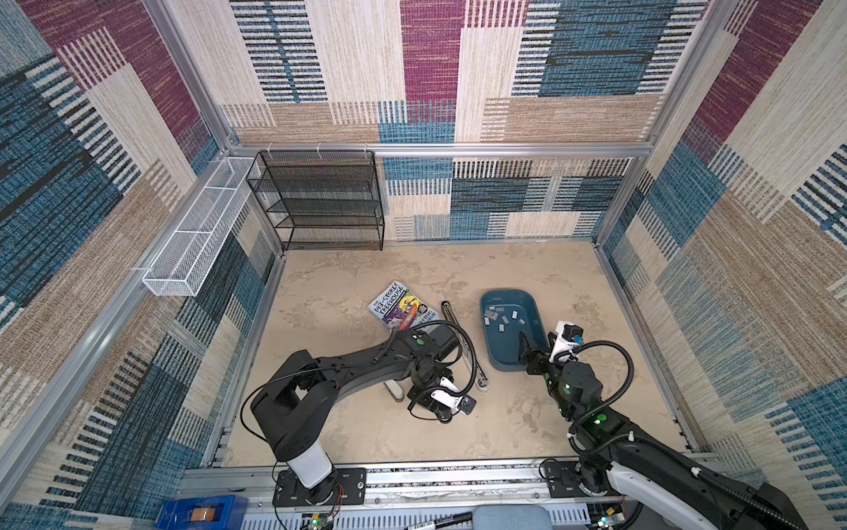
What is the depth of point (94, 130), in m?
0.576
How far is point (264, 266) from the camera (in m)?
1.181
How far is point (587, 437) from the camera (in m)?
0.616
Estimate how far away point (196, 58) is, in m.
0.790
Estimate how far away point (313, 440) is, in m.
0.487
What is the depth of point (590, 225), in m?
1.228
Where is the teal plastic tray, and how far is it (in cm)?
(507, 313), 102.9 cm
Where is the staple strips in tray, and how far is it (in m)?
(492, 314), 1.028 m
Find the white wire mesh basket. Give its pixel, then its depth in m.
(176, 271), 0.706 m
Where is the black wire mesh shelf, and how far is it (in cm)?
(314, 197), 112.3 cm
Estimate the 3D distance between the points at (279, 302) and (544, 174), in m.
0.950
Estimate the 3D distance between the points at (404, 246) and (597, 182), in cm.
68.0
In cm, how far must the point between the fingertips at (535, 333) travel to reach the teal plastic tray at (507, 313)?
20.8
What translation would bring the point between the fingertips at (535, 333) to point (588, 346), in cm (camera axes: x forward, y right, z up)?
-15.1, 5.8, 0.0
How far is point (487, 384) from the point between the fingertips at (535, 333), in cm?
19.2
